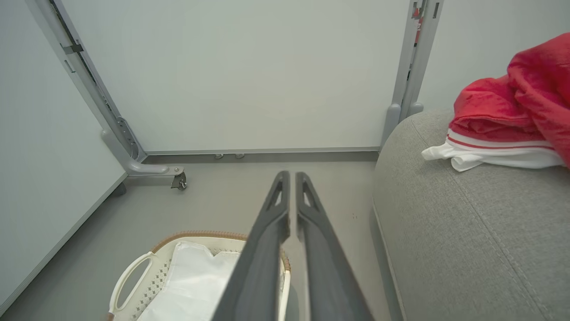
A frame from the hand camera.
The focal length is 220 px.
Query: How far does the camera sit from the basket at [196, 233]? Reply in plain English.
Result: Seen from the camera, the basket at [196, 233] lies at a depth of 46.7 centimeters.
Query: In this picture, how far from the camera is the clothing at [503, 111]? Reply in plain English.
Result: The z-distance from the camera to the clothing at [503, 111] is 23.9 centimeters.
Query: What is the distance between the camera and the seat at [445, 232]? Reply in plain English.
Result: The seat at [445, 232] has a depth from the camera of 25.9 centimeters.
Query: Estimate depth: the spot at [401, 140]. Reply in plain English.
Result: The camera depth at the spot at [401, 140] is 41.1 centimeters.
Query: What distance is the spot at [419, 147] from the camera at? Reply in plain English.
Result: Relative to the camera, the spot at [419, 147] sits at a depth of 36.0 centimeters.
Query: What depth does the camera see the spot at [123, 34] at? Reply in plain English.
Result: The depth of the spot at [123, 34] is 62.6 centimeters.
